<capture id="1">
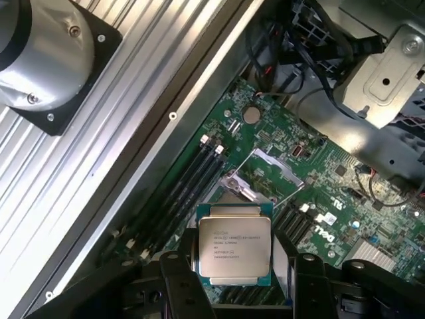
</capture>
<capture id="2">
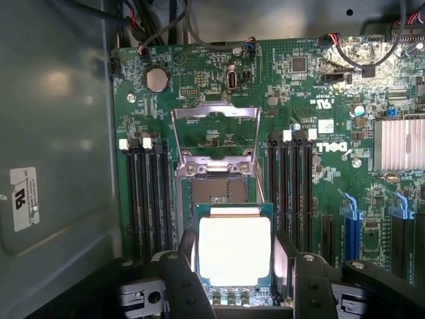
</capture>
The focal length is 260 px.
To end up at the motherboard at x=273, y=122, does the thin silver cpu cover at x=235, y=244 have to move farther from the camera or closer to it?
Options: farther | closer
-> farther
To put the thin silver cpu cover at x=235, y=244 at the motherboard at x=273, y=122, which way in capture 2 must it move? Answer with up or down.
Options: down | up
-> up
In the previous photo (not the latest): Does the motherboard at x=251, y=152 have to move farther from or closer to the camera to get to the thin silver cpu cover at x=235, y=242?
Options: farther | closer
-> closer
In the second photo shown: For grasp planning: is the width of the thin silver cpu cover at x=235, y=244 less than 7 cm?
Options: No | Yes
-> Yes
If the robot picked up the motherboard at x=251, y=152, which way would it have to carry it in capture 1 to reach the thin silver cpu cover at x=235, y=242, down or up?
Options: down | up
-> down
